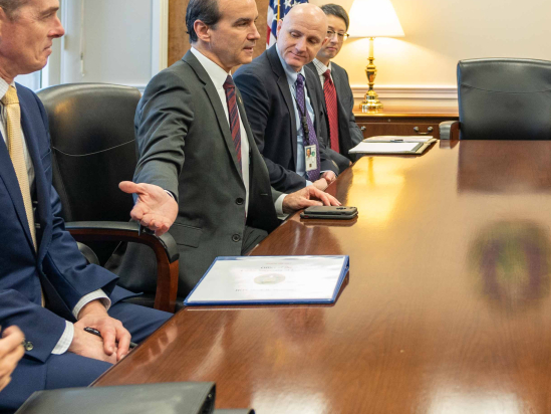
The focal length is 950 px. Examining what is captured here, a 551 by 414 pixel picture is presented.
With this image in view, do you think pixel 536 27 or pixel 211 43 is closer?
pixel 211 43

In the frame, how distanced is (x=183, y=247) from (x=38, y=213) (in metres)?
0.79

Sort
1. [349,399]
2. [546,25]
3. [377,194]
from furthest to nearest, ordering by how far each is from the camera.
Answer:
[546,25], [377,194], [349,399]

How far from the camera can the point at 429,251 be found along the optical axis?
230 cm

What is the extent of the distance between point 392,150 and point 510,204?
6.60 feet

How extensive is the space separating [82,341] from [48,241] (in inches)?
13.7

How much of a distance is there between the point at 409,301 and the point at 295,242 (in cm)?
73

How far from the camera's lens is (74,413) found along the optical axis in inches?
44.2

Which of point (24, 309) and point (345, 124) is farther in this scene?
point (345, 124)

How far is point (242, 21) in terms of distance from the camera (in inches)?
134

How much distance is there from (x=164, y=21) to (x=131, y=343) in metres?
5.85

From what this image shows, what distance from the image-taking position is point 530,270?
2.05m

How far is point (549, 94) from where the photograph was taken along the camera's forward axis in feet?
19.8

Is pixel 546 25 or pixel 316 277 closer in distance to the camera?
pixel 316 277

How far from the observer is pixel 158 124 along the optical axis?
299 centimetres

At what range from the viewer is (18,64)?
242 cm

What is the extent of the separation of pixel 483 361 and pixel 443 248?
92 centimetres

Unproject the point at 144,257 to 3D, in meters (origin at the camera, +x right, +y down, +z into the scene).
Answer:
(-0.40, 0.16, 2.96)

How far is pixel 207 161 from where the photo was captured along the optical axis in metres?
3.22

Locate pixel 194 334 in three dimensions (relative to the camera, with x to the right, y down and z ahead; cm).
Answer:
(-14, 22, 164)

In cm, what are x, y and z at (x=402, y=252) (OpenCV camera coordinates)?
(31, 11, 229)

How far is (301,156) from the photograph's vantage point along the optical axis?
4.37 m

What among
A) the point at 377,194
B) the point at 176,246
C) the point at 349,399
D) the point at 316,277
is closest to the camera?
the point at 349,399
